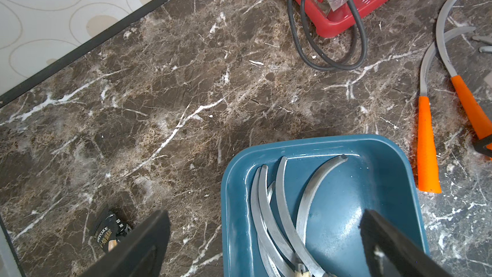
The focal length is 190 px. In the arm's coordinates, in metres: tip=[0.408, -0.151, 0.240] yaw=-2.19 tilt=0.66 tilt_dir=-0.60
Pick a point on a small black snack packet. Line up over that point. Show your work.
Small black snack packet: at (110, 230)
Going straight down, the gripper lands at: (267, 171)
Error right in the image ≈ -0.232 m
Error up in the image ≈ -0.077 m
Image right, in the arm's axes = (cos(yaw), sin(yaw)) = (cos(-2.19), sin(-2.19)) = (-0.580, -0.814)
Image up, in the arm's axes = (-sin(yaw), cos(yaw)) = (0.814, -0.580)
Move = error right · image right + error up · image up = -0.232 · (-0.580, -0.814) + (-0.077) · (0.814, -0.580) = (0.072, 0.234) m
New position = tip + move = (0.408, -0.151) + (0.072, 0.234) = (0.480, 0.083) m
Distance to move = √(0.072² + 0.234²) = 0.245 m
Lined up before moving (within 0.02 m)? 0.245 ≥ 0.02, so no
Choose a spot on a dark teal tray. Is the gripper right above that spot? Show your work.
Dark teal tray: at (371, 181)
Going straight down, the gripper lands at: (267, 171)
Error right in the image ≈ 0.165 m
Error up in the image ≈ -0.016 m
Image right, in the arm's axes = (cos(yaw), sin(yaw)) = (cos(-2.19), sin(-2.19)) = (-0.580, -0.814)
Image up, in the arm's axes = (-sin(yaw), cos(yaw)) = (0.814, -0.580)
Move = error right · image right + error up · image up = 0.165 · (-0.580, -0.814) + (-0.016) · (0.814, -0.580) = (-0.109, -0.125) m
New position = tip + move = (0.408, -0.151) + (-0.109, -0.125) = (0.299, -0.276) m
Distance to move = √((-0.109)² + (-0.125)²) = 0.166 m
Lined up (within 0.02 m)? 0.166 ≥ 0.02, so no
